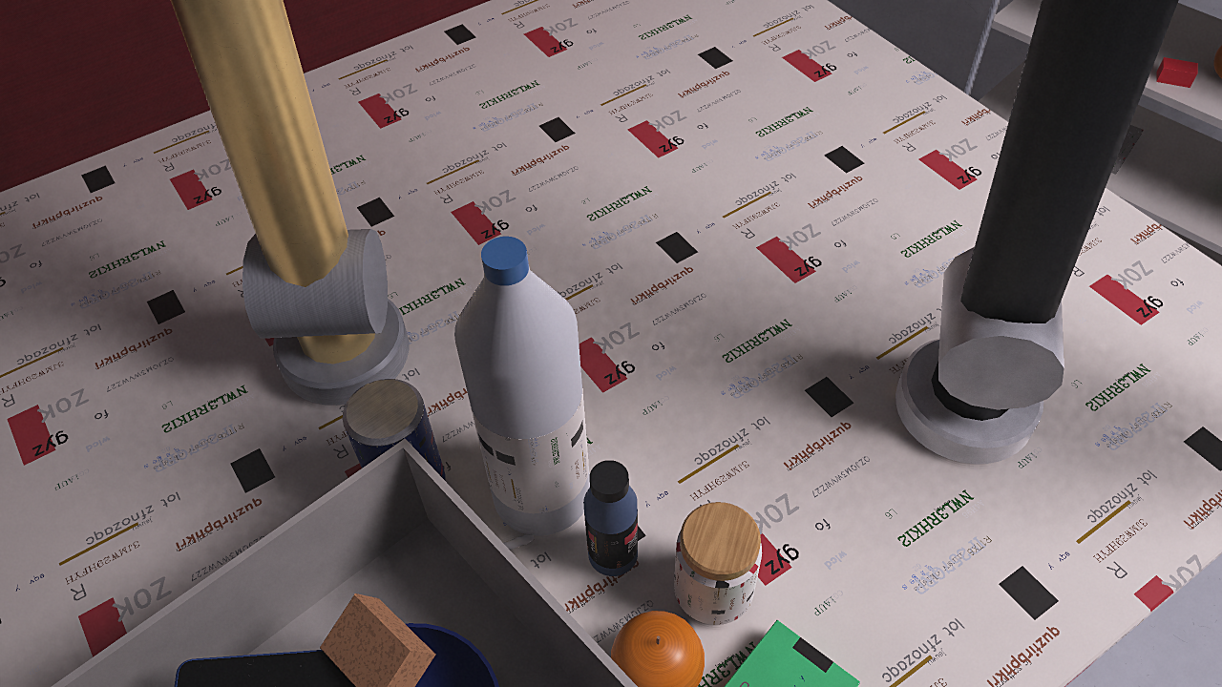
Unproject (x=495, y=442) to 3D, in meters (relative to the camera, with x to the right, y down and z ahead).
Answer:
(-0.088, 0.076, 0.757)

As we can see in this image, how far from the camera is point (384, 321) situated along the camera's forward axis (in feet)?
3.07

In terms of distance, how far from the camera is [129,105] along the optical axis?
1.18 m

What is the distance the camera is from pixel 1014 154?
2.228 ft

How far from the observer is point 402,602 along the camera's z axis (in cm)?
82.6

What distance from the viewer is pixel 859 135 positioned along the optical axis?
1.18 metres

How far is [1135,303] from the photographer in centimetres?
101.0

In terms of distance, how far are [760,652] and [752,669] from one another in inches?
0.60

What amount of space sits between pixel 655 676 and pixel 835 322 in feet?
1.42

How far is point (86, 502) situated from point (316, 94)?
1.945 ft

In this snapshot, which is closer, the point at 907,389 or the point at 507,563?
the point at 507,563

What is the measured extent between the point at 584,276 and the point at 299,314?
1.014 feet

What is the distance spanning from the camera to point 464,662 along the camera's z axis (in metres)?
0.76

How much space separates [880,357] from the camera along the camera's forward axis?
0.98 m

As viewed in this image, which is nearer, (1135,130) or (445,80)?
(445,80)

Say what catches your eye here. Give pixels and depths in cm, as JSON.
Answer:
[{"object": "box", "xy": [375, 646], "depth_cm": 68.3}, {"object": "jar", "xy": [717, 563], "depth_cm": 74.0}]

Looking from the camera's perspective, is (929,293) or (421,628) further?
(929,293)

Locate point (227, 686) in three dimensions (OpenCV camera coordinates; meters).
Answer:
(-0.264, 0.236, 0.681)
